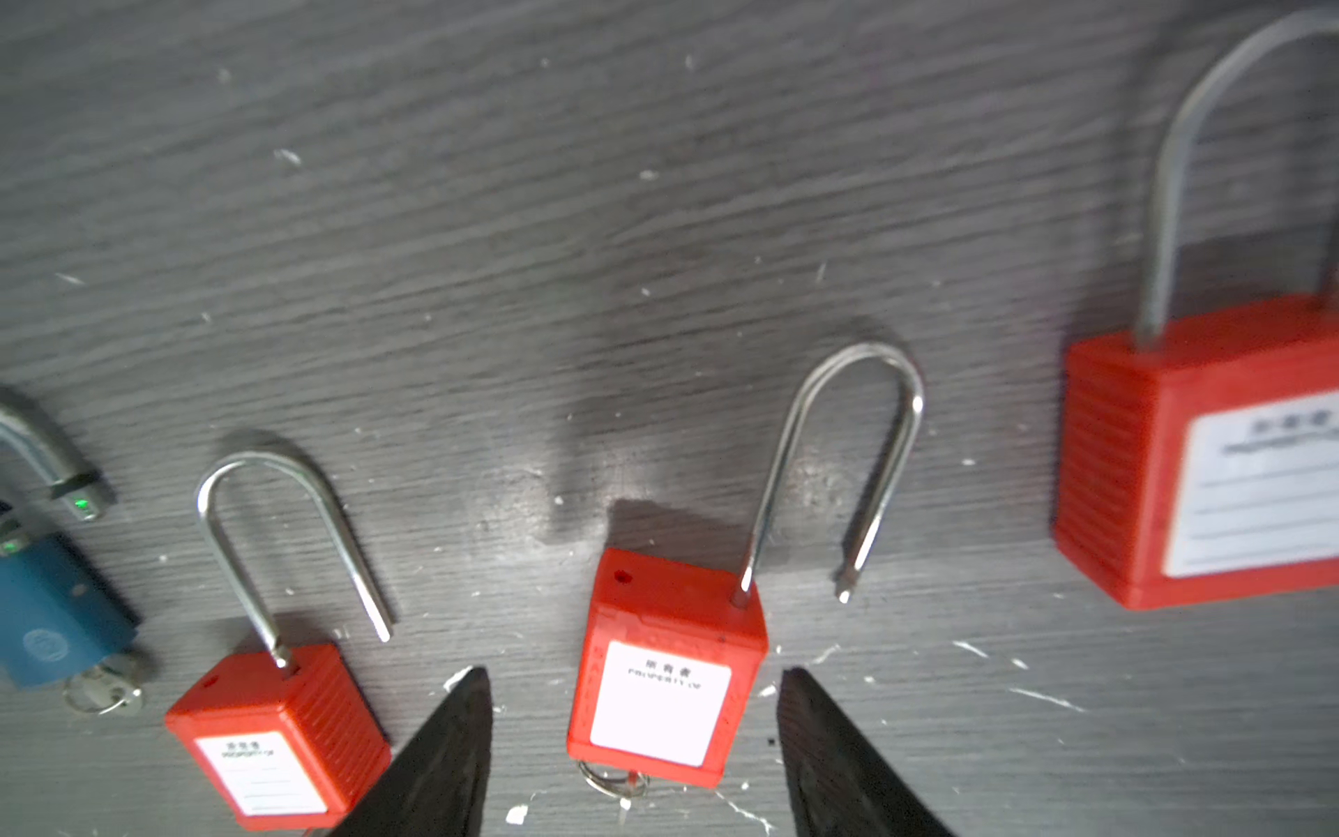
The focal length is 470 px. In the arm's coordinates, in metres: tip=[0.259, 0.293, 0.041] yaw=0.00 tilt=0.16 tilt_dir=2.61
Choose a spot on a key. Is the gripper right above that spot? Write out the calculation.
Key: at (616, 787)
Going straight down, the gripper lands at: (641, 657)
Gap right in the image ≈ -0.010 m
Gap up in the image ≈ -0.075 m
Image right, in the arm's axes = (cos(yaw), sin(yaw)) = (cos(0.00), sin(0.00)) = (1.000, 0.000)
Image up, in the arm's axes = (-sin(yaw), cos(yaw)) = (0.000, 1.000)
Move = gap right × image right + gap up × image up = -0.010 × (1.000, 0.000) + (-0.075) × (0.000, 1.000) = (-0.010, -0.075) m
New position = tip + move = (0.259, 0.293) + (-0.010, -0.075) = (0.249, 0.218) m
Length of the move = √((-0.010)² + (-0.075)²) = 0.076 m
Lined up (within 0.02 m)? 0.076 ≥ 0.02, so no
